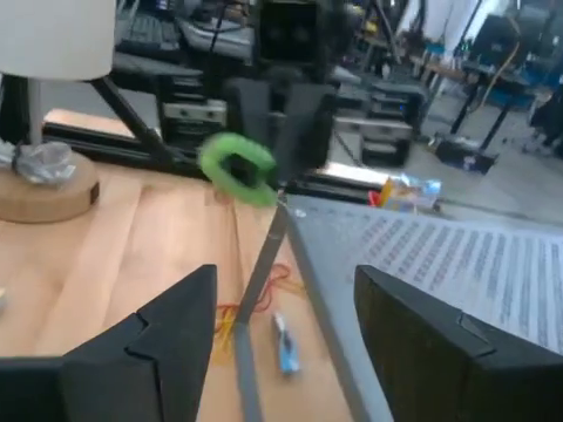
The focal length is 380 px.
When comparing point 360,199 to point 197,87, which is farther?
point 360,199

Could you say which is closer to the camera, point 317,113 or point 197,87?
point 317,113

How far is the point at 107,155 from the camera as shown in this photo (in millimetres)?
570

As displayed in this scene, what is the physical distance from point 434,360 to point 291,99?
20.5 centimetres

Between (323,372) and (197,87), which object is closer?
(197,87)

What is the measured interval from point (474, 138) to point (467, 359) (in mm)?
4995

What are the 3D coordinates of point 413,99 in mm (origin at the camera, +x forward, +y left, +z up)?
(254, -85, 73)

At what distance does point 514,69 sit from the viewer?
3997 millimetres

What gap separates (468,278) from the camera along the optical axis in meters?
0.282

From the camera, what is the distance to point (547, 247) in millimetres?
374

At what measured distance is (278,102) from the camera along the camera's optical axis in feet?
0.834

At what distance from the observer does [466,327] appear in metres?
0.072

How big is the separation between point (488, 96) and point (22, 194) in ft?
15.416

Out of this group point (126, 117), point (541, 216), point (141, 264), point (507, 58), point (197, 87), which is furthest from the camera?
point (507, 58)

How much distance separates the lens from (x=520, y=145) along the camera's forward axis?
201.62 inches

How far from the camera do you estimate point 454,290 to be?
0.263 m

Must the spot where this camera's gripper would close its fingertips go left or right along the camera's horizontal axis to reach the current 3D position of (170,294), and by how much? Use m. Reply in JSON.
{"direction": "left", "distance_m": 0.027}

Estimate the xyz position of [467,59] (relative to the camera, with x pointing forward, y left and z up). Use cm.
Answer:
(406.4, -191.8, 157.5)

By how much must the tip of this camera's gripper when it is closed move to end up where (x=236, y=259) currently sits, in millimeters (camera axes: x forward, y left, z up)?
(361, 60, -41)

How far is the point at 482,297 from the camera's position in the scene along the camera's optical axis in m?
0.265

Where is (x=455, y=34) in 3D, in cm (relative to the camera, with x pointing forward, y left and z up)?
(464.7, -205.9, 209.7)

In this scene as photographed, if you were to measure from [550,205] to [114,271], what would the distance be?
14.412 ft

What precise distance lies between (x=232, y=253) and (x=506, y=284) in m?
0.296

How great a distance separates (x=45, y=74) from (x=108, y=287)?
213 millimetres

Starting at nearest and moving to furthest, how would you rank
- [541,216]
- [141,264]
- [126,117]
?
[141,264] → [126,117] → [541,216]

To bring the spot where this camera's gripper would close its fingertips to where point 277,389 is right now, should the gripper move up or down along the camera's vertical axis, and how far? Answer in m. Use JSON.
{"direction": "down", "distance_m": 0.139}

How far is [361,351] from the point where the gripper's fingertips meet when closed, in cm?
10.0
